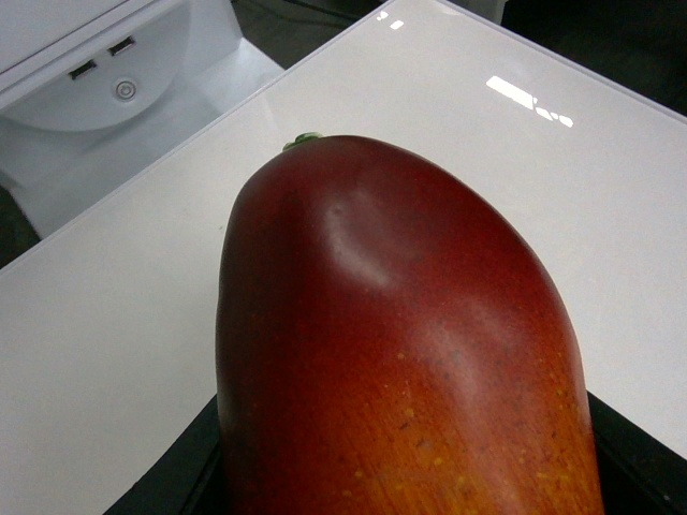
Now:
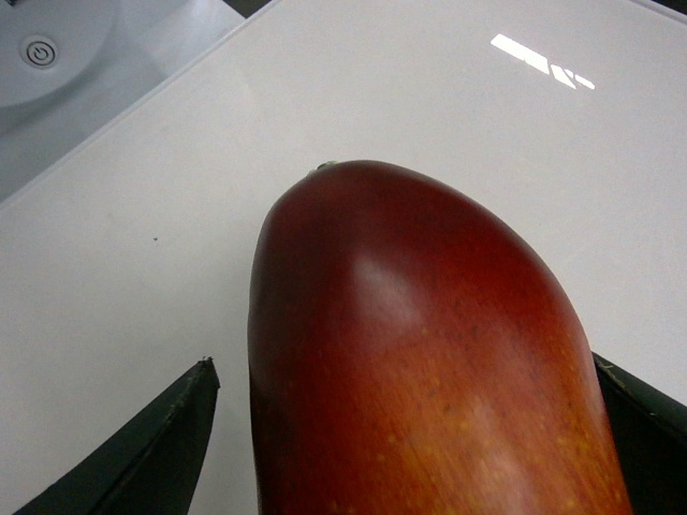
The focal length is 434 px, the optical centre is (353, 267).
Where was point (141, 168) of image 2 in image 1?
[205, 177]
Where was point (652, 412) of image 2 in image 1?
on the gripper
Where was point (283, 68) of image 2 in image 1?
[312, 106]
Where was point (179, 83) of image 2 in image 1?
[233, 115]
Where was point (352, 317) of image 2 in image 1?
moved
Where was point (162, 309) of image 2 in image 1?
hidden
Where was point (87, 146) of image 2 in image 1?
[164, 159]
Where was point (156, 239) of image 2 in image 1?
[220, 228]
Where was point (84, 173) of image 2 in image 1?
[162, 179]
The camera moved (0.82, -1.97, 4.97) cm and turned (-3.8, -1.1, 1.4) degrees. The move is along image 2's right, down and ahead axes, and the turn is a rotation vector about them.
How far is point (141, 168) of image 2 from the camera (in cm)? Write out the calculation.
Match in image 1: (205, 177)
Lens distortion: small
Corrected for the turn = (205, 177) rotated by (3.8, 1.1, -1.4) degrees = (209, 151)
Parallax in x = 209 - 141 = 68 px
Pixels from centre = 209 - 353 = -144 px
Depth = (focal length × move right - pixels from centre × move ahead) / parallax = (434 × 0.82 - (-144) × 4.97) / 68 = (355.88 - (-715.68)) / 68 = 1071.56 / 68 = 15.8 cm
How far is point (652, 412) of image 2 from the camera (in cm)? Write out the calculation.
Match in image 1: it moves with the camera, so can't triangulate
Depth by eye ≈ 7.5 cm
